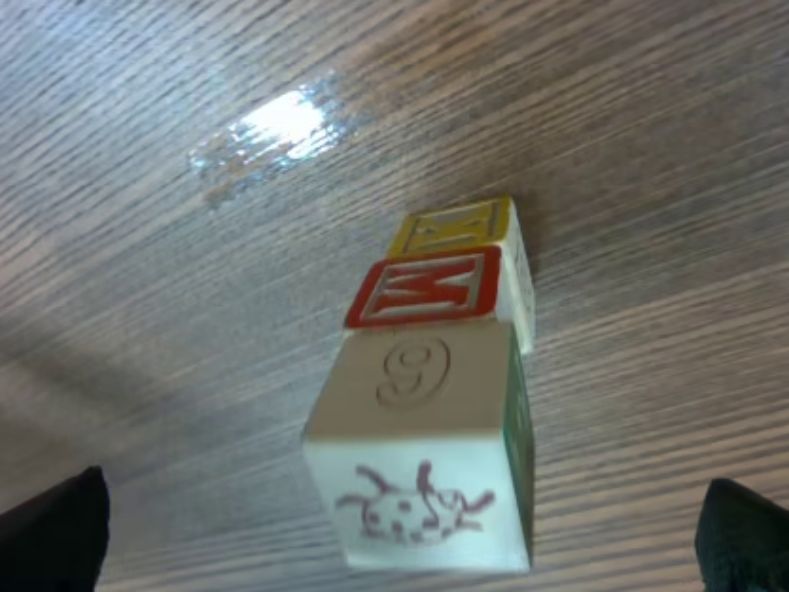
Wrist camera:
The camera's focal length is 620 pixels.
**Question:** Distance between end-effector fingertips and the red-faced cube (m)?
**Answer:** 0.044

